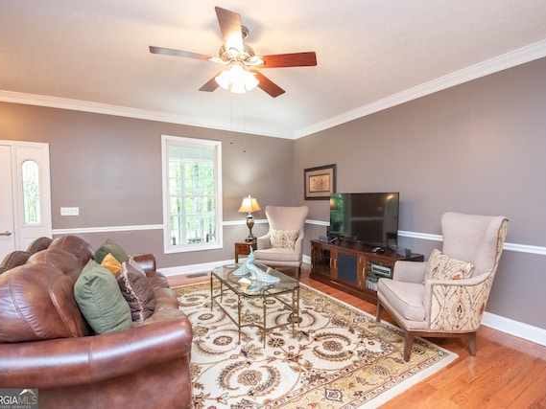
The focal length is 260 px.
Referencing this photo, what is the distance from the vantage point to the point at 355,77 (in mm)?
2836

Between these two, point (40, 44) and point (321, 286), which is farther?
point (321, 286)

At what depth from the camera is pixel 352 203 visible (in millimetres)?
3635

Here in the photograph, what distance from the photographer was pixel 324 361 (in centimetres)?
202

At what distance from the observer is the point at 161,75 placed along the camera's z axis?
288 cm

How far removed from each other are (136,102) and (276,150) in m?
2.54

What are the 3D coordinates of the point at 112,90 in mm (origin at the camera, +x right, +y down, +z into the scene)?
(-1993, -1427, 3326)

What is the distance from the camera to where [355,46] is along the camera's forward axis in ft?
7.44

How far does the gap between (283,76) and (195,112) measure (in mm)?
1903

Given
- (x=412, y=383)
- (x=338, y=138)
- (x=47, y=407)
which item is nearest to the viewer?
(x=47, y=407)

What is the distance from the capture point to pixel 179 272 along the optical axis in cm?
442

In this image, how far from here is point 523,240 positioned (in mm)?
2308

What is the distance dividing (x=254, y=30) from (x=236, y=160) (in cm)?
291

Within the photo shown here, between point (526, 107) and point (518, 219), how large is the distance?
3.42ft

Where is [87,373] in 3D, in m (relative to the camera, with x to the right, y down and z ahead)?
(-0.79, 0.72, 1.14)

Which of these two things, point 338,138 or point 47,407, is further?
point 338,138

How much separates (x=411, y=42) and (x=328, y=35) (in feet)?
2.42

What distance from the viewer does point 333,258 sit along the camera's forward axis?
3.70m

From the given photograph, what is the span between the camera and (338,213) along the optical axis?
12.9ft

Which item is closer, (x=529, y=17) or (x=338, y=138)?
(x=529, y=17)

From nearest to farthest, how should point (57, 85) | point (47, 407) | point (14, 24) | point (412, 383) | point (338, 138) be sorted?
point (47, 407)
point (412, 383)
point (14, 24)
point (57, 85)
point (338, 138)

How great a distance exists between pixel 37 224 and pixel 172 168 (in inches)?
74.9

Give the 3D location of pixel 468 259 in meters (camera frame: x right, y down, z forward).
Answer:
(1.76, 0.49, 2.24)
